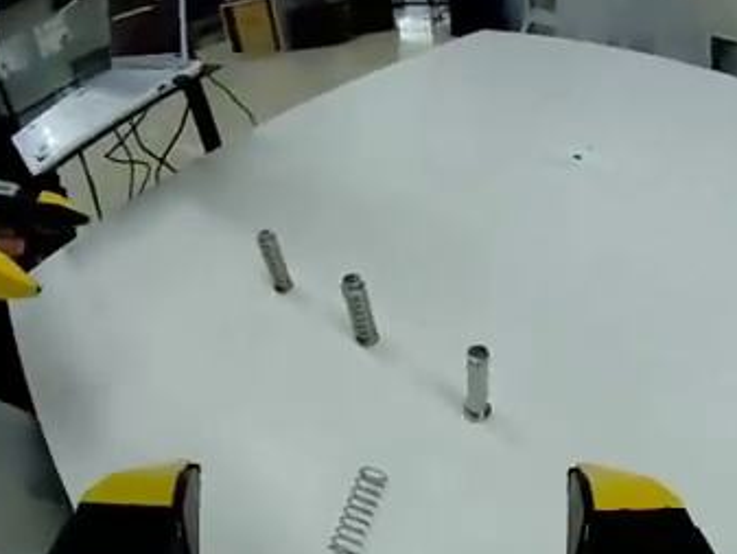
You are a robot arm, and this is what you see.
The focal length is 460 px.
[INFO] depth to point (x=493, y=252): 386 mm.
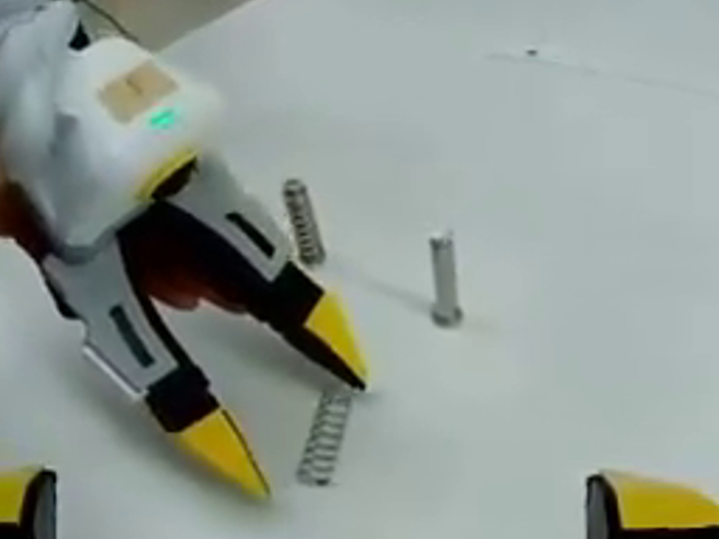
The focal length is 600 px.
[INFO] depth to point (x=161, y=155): 179 mm.
